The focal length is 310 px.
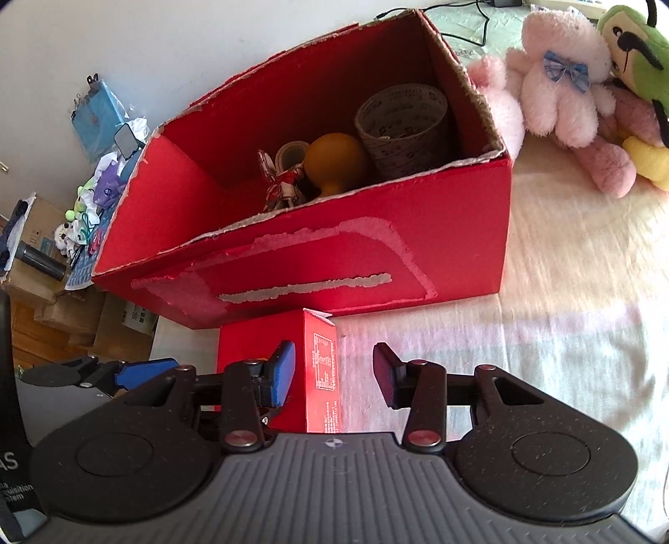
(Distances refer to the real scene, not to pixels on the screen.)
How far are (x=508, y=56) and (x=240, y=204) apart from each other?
0.34 meters

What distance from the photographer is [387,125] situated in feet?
0.93

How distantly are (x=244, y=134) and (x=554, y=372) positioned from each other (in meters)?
0.36

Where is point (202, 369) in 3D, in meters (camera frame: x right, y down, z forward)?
(-0.135, 0.099, 0.285)

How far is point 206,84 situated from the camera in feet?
2.16

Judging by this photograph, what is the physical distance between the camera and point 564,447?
0.145ft

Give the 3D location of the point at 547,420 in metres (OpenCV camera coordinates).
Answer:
(0.049, 0.035, 0.054)

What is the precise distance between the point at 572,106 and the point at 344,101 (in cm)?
21.0

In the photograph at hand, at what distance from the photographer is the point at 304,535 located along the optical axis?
3.4 centimetres

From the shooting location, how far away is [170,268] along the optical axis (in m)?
0.17

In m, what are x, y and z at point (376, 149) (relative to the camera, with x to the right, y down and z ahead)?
(0.033, -0.100, 0.240)

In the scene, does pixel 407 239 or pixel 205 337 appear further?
pixel 205 337

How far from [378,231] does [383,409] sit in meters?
0.13

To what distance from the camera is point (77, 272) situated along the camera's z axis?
645mm

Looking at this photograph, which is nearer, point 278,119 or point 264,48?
point 278,119

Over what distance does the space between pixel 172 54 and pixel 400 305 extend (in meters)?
0.81

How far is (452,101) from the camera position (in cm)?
19.2

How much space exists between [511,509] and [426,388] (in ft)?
0.14

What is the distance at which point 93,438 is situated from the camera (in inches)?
1.75

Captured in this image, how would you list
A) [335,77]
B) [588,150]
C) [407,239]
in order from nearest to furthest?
[407,239]
[588,150]
[335,77]

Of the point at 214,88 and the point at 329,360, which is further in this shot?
the point at 214,88

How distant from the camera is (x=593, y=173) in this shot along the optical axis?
0.602 ft

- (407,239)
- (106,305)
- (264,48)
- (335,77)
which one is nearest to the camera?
(407,239)
